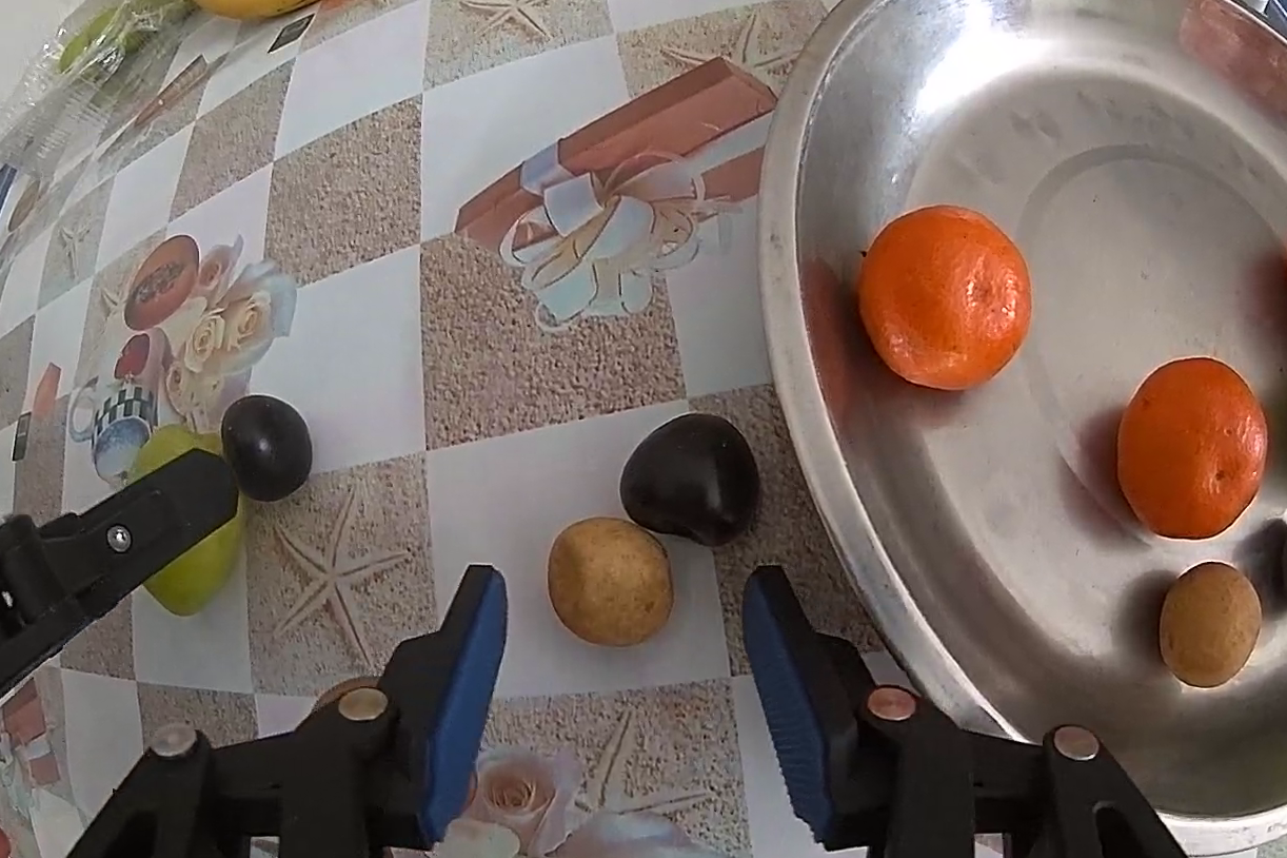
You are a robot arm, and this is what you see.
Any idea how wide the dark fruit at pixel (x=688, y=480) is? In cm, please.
2.6cm

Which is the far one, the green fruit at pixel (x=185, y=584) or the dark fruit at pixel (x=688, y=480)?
the green fruit

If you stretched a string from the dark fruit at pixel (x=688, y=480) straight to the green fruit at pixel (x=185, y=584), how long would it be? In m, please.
0.136m

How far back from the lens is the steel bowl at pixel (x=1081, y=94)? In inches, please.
5.3in

